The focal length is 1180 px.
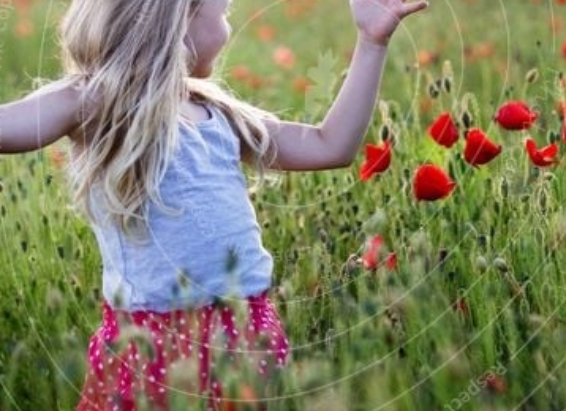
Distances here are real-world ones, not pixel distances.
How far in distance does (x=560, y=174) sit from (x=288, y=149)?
0.51 m

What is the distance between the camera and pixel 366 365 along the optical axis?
5.80ft

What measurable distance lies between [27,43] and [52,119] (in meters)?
2.59

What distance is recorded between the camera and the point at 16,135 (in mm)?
1719

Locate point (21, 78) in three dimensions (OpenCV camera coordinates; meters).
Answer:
(-0.82, -0.40, 3.73)

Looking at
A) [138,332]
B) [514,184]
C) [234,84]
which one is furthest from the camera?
[234,84]

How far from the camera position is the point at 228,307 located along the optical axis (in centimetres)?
186

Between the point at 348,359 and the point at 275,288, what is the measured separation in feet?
1.24

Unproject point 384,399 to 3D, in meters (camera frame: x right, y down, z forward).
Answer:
(0.14, 0.27, 1.69)

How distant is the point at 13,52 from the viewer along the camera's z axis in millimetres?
4146

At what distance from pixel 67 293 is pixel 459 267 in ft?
2.35

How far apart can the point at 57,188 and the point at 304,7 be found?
9.14 ft

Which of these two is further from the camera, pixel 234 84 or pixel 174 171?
pixel 234 84

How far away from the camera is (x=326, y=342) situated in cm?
193

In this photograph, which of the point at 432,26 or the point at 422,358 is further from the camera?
the point at 432,26

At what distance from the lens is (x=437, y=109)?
8.56 feet

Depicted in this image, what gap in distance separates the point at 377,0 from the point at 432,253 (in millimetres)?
449

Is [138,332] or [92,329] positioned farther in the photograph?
[92,329]

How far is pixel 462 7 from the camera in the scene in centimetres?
429

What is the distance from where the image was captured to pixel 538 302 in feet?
6.14

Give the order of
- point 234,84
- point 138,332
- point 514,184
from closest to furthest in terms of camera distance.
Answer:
1. point 138,332
2. point 514,184
3. point 234,84

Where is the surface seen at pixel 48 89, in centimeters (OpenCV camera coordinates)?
(-35, -18, 180)

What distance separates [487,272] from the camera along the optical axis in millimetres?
1846
